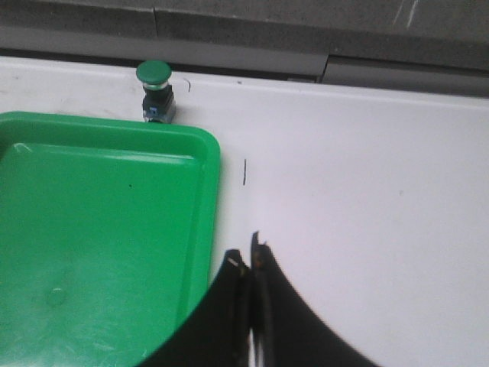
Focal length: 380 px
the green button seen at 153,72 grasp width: 3.6 centimetres.
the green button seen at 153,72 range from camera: 40.9 centimetres.
